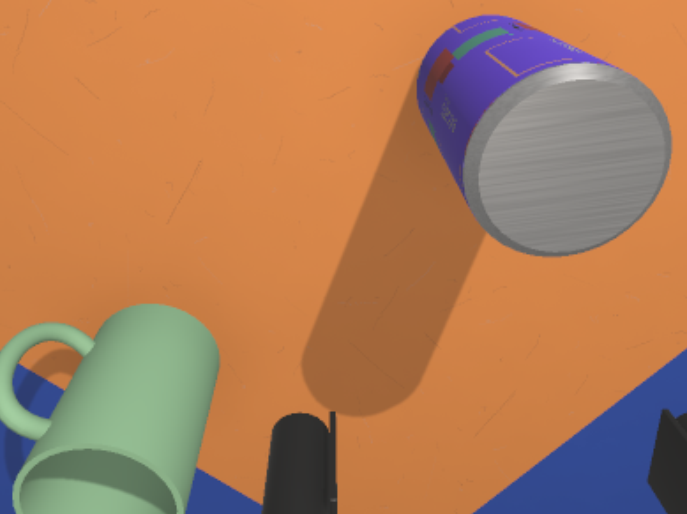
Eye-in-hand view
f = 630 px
what is distance of the can to the camera
Measure in centimetres. Just the number. 19
what is distance of the mug to the camera
Measure in centimetres. Just the number. 28
what is distance of the spot at (x=78, y=36) to the camera
Measure in centimetres. Just the number. 30
